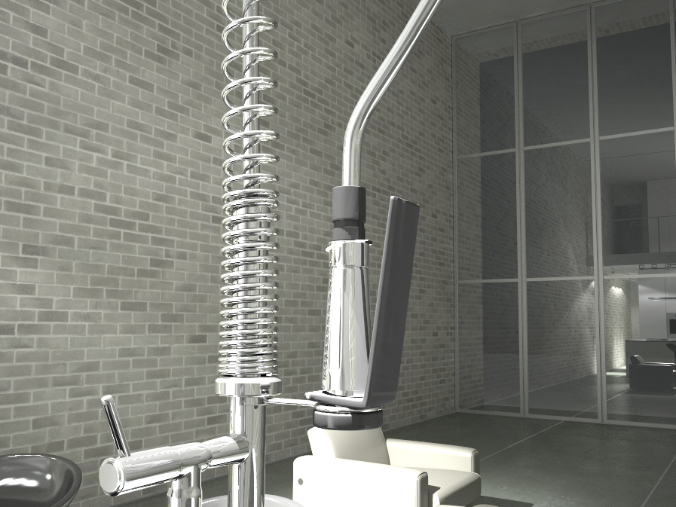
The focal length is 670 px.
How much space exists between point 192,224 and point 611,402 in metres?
6.40

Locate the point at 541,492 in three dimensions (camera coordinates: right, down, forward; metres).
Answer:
(1.63, 1.92, 5.31)

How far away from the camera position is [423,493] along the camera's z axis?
3576 mm

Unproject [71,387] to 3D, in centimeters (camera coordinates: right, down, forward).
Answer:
(-184, 93, 463)

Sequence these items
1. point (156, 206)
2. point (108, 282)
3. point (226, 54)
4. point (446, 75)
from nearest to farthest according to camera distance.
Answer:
point (108, 282) < point (156, 206) < point (226, 54) < point (446, 75)

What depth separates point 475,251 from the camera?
33.8ft

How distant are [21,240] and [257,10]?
4.47 m

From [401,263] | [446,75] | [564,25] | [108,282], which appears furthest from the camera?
[446,75]

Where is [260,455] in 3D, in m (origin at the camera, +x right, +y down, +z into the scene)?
(-0.04, 0.11, 0.36)

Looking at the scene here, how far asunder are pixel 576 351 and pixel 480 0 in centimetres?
520

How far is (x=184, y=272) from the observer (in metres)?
5.58

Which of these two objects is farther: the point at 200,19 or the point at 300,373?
the point at 300,373

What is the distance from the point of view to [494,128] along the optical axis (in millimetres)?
10311

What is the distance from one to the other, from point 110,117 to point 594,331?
7064 millimetres

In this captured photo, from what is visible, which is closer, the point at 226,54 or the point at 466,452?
the point at 466,452

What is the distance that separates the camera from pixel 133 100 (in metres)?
5.23

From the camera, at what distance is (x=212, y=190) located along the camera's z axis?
5.92 meters

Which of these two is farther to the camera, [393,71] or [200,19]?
[200,19]

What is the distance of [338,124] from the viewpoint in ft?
25.5

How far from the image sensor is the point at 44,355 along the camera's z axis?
447cm

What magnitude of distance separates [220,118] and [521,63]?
5.87 metres

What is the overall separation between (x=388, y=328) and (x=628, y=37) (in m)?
10.4

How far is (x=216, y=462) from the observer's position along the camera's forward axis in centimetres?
34
